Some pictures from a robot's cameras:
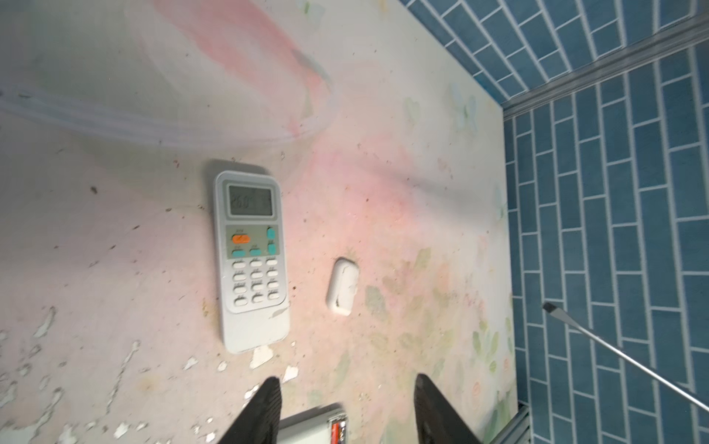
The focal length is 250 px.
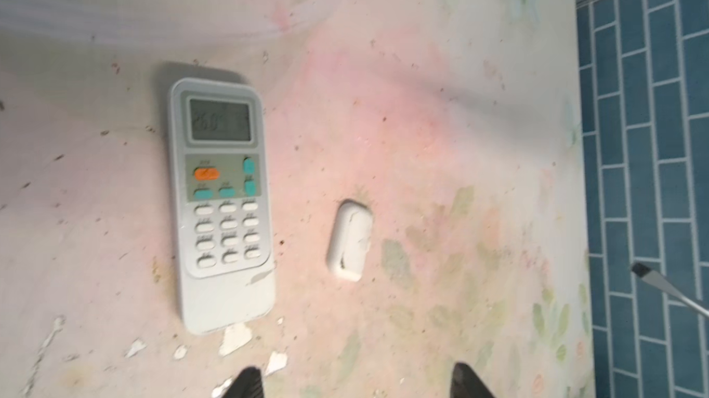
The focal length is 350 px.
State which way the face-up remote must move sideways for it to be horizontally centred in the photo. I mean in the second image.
right

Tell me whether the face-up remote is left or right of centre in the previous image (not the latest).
left

